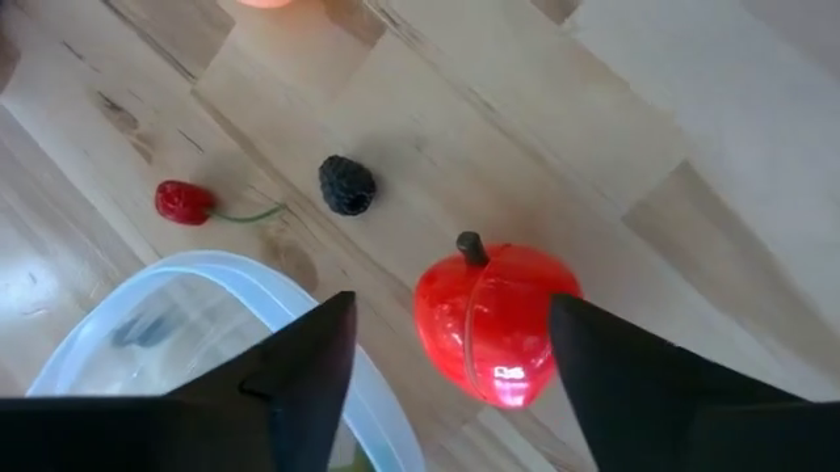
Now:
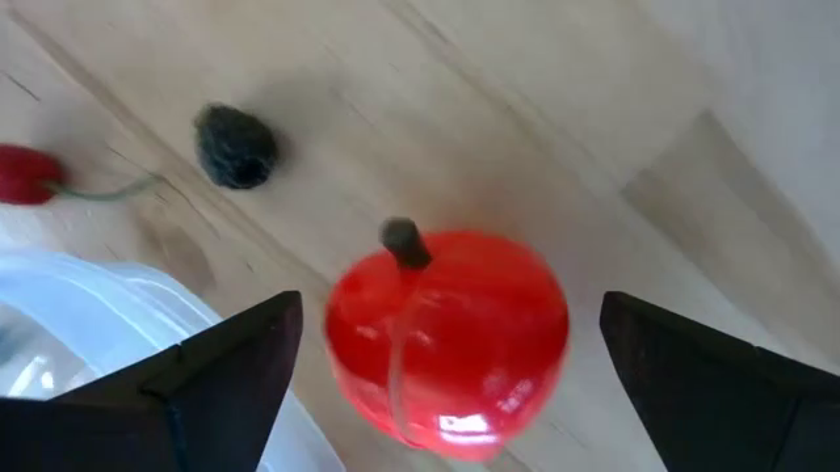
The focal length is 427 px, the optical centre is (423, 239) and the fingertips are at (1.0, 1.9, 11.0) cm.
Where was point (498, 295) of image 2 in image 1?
[535, 284]
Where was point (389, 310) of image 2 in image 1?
[461, 292]
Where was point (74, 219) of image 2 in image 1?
[220, 235]
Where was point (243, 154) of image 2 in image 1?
[355, 189]
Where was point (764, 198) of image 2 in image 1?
[730, 224]
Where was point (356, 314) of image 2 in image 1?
[436, 296]
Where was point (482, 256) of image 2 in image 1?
[524, 256]
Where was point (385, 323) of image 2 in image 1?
[458, 301]
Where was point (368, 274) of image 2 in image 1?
[444, 270]
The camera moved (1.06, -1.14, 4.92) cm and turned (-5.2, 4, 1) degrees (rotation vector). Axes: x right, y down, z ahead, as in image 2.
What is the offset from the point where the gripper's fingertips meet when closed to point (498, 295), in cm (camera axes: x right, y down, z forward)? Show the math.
Match in image 1: (535, 284)
Lens distortion: small
Corrected for the turn = (535, 284) rotated by (5.2, -4, -1) degrees = (504, 243)
Disparity in y = 243 − 295 = -52 px
Pixels from centre = 243 − 239 = 4 px
Depth = (focal length × move down − pixels from centre × move ahead) ÷ disparity = (427 × (-1.14) − 4 × 4.92) ÷ (-52) = (-486.78 − 19.68) ÷ (-52) = -506.46 ÷ (-52) = 9.7 cm
Right of the camera = (x − centre x) × depth ÷ focal length = (498 − 423) × 9.7 ÷ 427 = 1.7 cm
Down from the camera = (y − centre y) × depth ÷ focal length = (295 − 239) × 9.7 ÷ 427 = 1.3 cm
Offset = (right, down, depth) − fingertips = (1.7, 1.3, 9.7) − (1.0, 1.9, 11.0) = (0.7, -0.6, -1.3) cm
Is that point where the fingertips would close? yes
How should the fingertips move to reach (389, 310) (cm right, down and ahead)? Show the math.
Match in image 1: (461, 292)
Lens distortion: small
Corrected for the turn = (461, 292) rotated by (5.2, -4, -1) degrees = (431, 252)
Disparity in y = 252 − 310 = -58 px
Pixels from centre = 252 − 239 = 13 px
Depth = (focal length × move down − pixels from centre × move ahead) ÷ disparity = (427 × (-1.14) − 13 × 4.92) ÷ (-58) = (-486.78 − 63.96) ÷ (-58) = -550.74 ÷ (-58) = 9.5 cm
Right of the camera = (x − centre x) × depth ÷ focal length = (389 − 423) × 9.5 ÷ 427 = -0.8 cm
Down from the camera = (y − centre y) × depth ÷ focal length = (310 − 239) × 9.5 ÷ 427 = 1.6 cm
Offset = (right, down, depth) − fingertips = (-0.8, 1.6, 9.5) − (1.0, 1.9, 11.0) = (-1.8, -0.3, -1.5) cm
Is that point where the fingertips would close? yes
